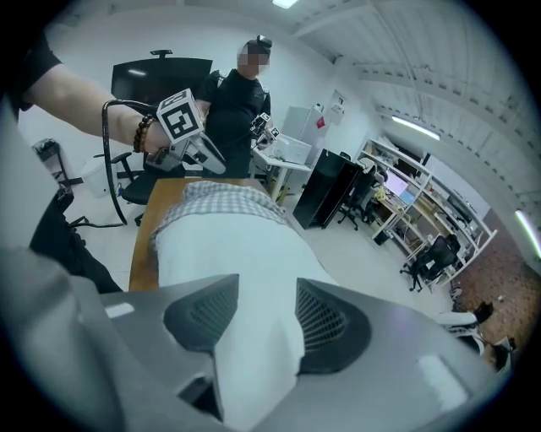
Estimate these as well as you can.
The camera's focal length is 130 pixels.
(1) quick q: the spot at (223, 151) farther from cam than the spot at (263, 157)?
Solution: no
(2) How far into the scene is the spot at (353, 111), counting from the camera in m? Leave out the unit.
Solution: 2.05
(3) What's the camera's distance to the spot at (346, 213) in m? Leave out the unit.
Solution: 2.20
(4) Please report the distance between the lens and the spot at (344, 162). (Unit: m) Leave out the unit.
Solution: 1.17
